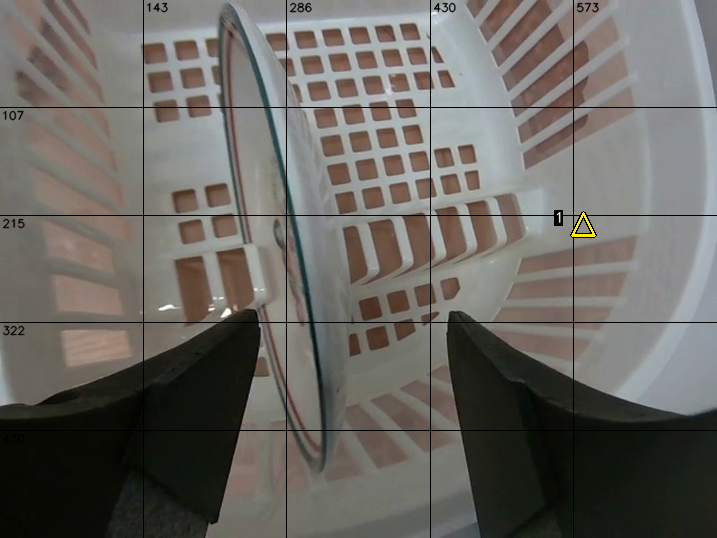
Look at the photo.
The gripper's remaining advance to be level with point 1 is 11.6 centimeters.
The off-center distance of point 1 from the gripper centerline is 14.0 centimeters to the right.
